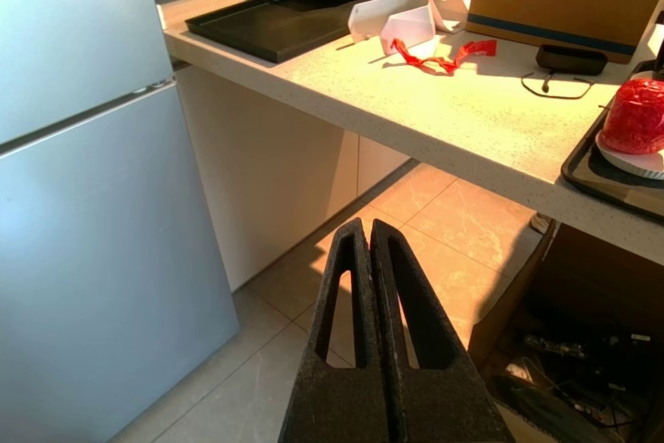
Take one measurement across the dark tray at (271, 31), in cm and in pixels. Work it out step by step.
Actual size ≈ 27.4 cm
Opposite edges: (191, 31), (348, 31)
Size in pixels = 348 − 191 = 157 px
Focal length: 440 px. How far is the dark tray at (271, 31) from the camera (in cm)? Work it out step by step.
Distance from the camera = focal length × actual size / size in pixels = 440 × 27.4 / 157 = 76.8 cm
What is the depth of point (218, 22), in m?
0.808
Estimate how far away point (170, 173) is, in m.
0.868
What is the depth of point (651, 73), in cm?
60.4
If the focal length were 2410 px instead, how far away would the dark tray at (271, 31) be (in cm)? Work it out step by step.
Distance from the camera = focal length × actual size / size in pixels = 2410 × 27.4 / 157 = 420.6 cm
